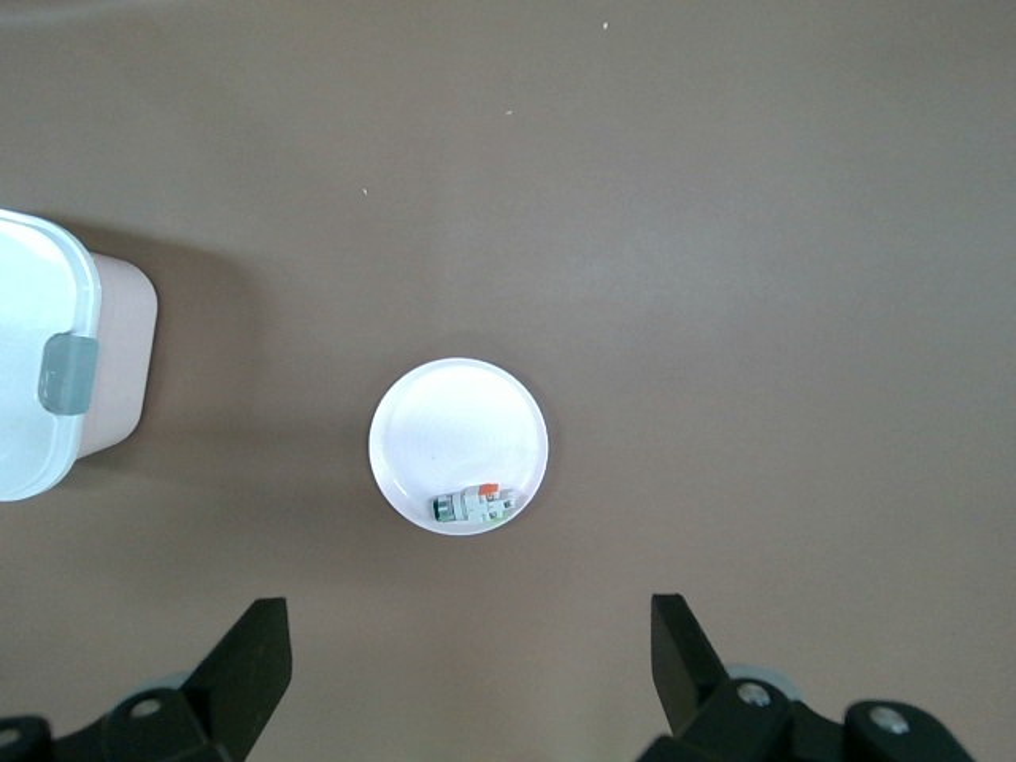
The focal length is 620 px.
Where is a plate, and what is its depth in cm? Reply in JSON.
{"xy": [456, 424], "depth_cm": 64.4}
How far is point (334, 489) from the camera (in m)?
0.66
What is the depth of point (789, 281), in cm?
63.1
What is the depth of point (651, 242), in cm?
63.1
